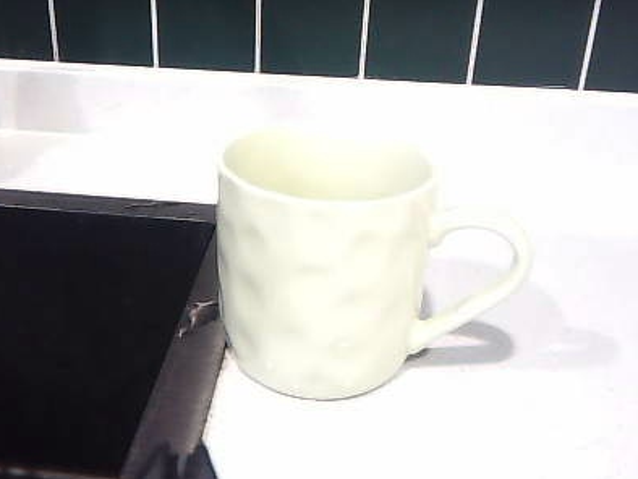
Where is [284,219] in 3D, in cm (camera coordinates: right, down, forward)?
(-1.3, -0.7, 26.5)

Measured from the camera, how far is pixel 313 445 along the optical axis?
28.6cm

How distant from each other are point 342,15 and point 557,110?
0.547 ft

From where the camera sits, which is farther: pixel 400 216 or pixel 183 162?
pixel 183 162

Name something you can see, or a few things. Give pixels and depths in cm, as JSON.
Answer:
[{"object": "mug", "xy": [324, 264], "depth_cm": 27.1}, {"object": "sink", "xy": [190, 361], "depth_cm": 31.7}]

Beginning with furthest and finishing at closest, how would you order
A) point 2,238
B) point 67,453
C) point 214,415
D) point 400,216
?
1. point 67,453
2. point 2,238
3. point 214,415
4. point 400,216

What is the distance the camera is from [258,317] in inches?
11.49

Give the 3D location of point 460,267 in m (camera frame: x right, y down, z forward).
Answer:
(0.078, 0.015, 0.415)

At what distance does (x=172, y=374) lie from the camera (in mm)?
308

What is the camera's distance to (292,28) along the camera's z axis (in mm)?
528

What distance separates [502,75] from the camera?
1.773 ft

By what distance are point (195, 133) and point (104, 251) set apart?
146 mm

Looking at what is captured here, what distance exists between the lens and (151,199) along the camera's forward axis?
1.528 feet

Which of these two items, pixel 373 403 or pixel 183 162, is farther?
pixel 183 162

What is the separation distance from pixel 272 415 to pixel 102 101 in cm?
33.4

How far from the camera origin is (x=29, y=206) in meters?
0.433

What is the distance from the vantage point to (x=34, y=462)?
1.677 ft

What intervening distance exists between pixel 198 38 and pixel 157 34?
3.1cm
